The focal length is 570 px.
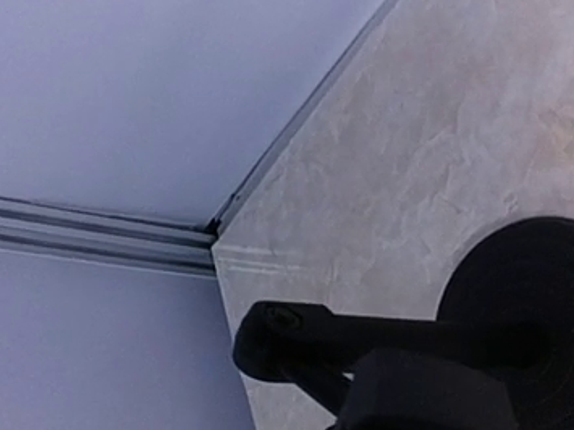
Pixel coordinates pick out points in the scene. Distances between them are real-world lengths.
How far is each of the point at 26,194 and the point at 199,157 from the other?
0.153 meters

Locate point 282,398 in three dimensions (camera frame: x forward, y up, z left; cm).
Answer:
(38.7, -12.8, 0.4)

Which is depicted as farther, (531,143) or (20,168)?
(20,168)

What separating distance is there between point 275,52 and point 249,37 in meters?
0.025

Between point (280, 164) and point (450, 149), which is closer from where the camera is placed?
point (450, 149)

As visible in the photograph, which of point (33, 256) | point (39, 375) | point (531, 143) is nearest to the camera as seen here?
point (531, 143)

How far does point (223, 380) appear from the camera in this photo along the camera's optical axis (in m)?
0.484

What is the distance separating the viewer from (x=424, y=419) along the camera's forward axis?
73 mm

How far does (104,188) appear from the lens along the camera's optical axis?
0.476m

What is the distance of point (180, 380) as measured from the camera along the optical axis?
461 millimetres

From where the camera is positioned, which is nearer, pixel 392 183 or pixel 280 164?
pixel 392 183

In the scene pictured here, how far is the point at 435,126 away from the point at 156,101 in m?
0.215

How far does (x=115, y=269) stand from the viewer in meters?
0.504

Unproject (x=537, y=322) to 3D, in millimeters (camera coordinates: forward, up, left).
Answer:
(220, -45, -104)

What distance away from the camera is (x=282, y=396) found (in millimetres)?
387

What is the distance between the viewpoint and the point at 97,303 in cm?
46.9

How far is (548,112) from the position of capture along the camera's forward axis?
0.813 feet

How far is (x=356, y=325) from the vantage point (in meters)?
0.160

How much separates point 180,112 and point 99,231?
0.137 metres

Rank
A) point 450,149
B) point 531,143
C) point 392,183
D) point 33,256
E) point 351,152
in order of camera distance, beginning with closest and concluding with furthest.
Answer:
point 531,143 < point 450,149 < point 392,183 < point 351,152 < point 33,256

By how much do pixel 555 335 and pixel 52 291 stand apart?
0.388 meters

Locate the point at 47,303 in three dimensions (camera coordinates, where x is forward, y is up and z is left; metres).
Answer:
(0.440, -0.072, 0.198)

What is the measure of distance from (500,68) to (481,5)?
1.73 inches
